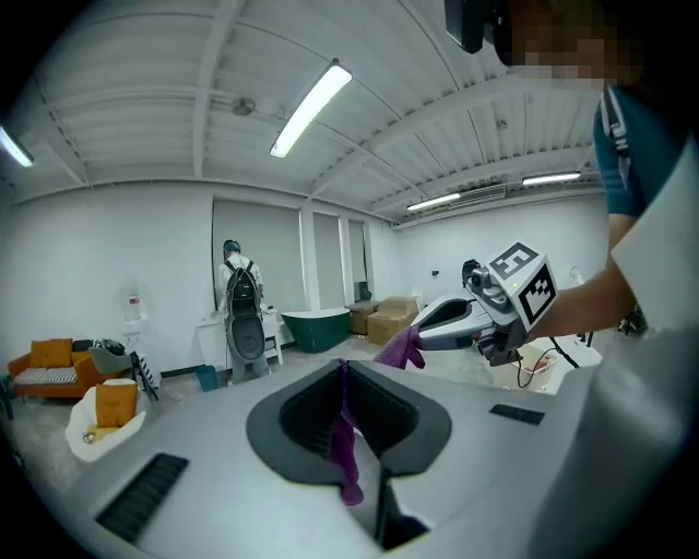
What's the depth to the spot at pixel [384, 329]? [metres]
It's 2.566 metres away.
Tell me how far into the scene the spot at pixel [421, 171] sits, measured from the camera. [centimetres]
It's 267.8 centimetres away.
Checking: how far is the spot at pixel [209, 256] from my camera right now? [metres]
It's roughly 2.052 metres from the lens.
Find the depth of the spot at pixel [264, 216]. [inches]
107.9 inches from the camera.
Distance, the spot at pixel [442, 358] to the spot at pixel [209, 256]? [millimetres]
I get 3660 millimetres.
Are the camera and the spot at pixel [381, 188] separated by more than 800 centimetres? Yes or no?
no
